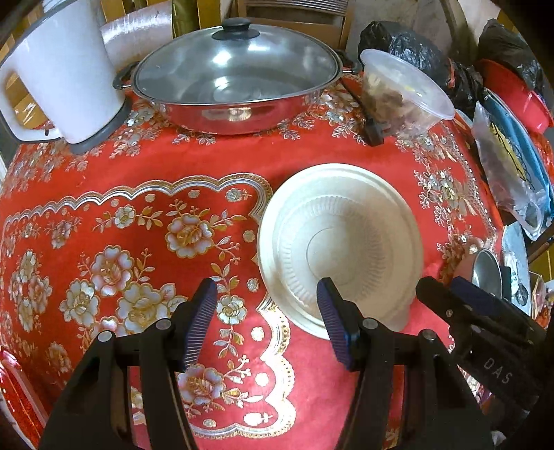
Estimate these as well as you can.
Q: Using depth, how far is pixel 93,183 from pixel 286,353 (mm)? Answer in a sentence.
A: From pixel 93,183 to pixel 286,353 it is 307 mm.
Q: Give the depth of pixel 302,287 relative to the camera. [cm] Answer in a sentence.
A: The distance from the camera to pixel 302,287 is 18.3 cm.
